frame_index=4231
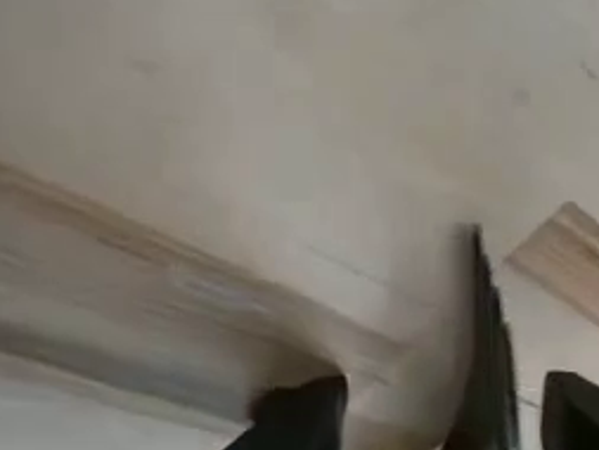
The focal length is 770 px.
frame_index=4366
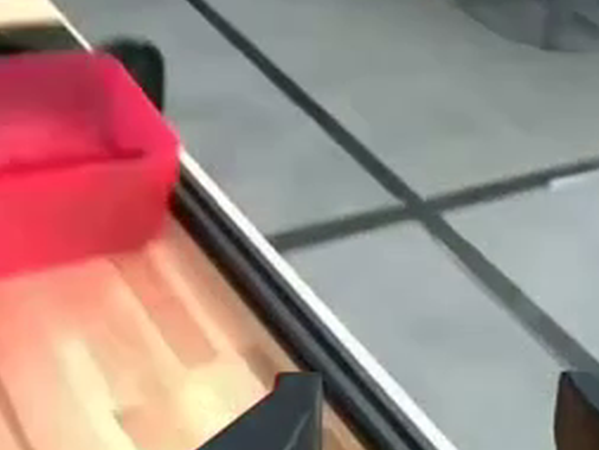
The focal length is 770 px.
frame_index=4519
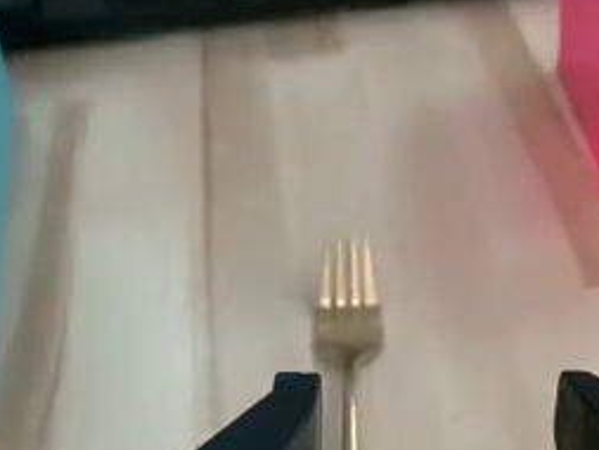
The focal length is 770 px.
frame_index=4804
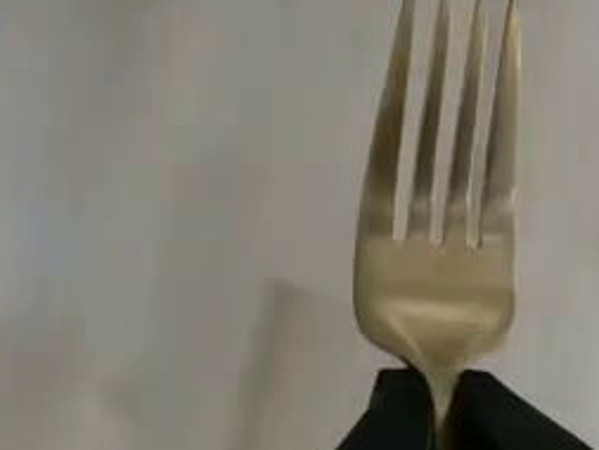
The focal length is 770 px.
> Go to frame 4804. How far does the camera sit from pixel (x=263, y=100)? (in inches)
It's about 9.8 inches away.
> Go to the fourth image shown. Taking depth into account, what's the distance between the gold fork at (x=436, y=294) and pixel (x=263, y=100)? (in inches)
The distance is about 6.2 inches.
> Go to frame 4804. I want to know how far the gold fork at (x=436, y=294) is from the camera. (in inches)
That's 4.0 inches.
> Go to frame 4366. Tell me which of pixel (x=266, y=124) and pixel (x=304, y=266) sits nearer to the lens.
That would be pixel (x=304, y=266).
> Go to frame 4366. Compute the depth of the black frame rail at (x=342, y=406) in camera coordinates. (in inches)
The camera is 15.3 inches from the black frame rail at (x=342, y=406).
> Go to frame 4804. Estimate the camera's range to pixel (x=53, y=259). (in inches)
9.1 inches or so.
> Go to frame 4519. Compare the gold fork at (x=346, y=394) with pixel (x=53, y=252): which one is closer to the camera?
It's the gold fork at (x=346, y=394).
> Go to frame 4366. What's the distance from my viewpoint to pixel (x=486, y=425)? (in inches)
The depth is 58.1 inches.
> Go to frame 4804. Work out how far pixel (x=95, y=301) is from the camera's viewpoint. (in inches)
Somewhere near 9.2 inches.
